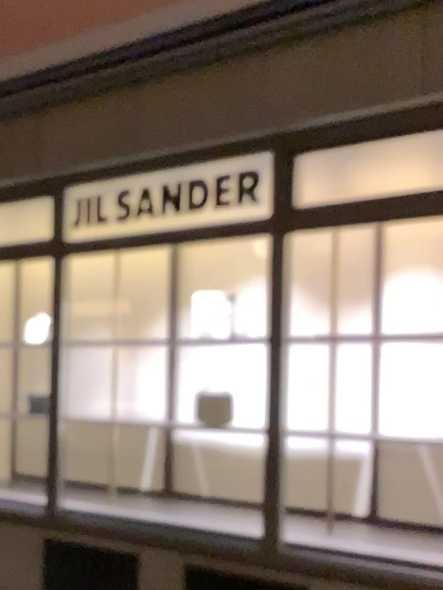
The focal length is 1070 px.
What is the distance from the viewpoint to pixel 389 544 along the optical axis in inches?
194

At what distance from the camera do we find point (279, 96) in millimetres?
4937

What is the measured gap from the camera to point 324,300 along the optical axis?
198 inches

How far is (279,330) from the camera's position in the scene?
5.03m

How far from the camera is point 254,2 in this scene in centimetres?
492
